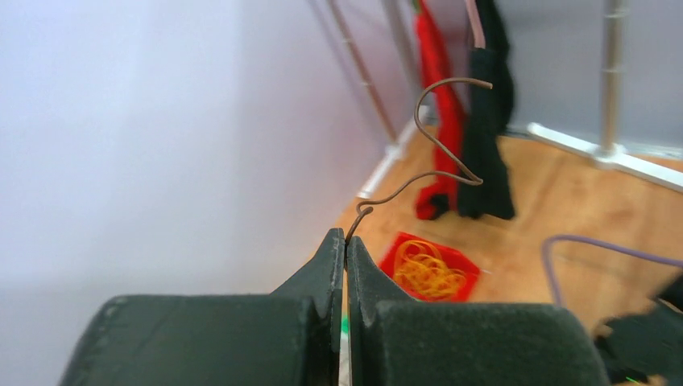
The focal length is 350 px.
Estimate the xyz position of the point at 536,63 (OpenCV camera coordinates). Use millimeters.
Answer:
(422, -297, 771)

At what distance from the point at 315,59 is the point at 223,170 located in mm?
323

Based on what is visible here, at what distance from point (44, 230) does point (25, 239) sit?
0.023m

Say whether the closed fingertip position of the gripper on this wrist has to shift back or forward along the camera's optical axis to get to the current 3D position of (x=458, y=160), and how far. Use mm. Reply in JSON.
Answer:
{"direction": "forward", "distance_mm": 414}

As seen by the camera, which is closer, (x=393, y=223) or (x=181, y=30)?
(x=181, y=30)

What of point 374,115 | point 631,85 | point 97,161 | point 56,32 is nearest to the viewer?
point 56,32

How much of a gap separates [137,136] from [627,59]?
904 millimetres

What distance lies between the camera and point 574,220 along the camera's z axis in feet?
2.279

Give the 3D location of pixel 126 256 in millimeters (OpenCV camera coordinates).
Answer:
(-382, 103, 597)

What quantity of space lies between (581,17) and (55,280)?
3.344ft

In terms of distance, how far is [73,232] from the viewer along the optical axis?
1.742 feet

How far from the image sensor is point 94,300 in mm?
577

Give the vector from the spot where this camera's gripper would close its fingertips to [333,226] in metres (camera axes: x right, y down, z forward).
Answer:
(-0.037, 0.063, 0.810)

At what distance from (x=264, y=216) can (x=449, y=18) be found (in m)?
0.554

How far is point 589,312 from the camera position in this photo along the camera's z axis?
58.8 cm

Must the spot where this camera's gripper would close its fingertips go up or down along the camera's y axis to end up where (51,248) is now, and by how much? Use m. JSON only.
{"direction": "down", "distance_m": 0.059}

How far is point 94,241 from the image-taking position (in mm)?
556

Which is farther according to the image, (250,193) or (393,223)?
(393,223)

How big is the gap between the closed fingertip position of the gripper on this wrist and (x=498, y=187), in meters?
0.510

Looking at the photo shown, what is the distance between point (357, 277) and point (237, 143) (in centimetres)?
65.2

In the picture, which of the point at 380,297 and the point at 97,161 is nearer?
the point at 380,297

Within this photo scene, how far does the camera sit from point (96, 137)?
0.521 m

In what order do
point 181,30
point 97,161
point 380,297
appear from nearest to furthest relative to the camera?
point 380,297
point 97,161
point 181,30

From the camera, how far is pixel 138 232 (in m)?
0.602

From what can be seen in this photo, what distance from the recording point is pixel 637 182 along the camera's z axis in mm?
690

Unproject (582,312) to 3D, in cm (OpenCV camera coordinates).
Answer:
(40.5, 20.0, 59.2)

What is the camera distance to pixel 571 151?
2.586ft
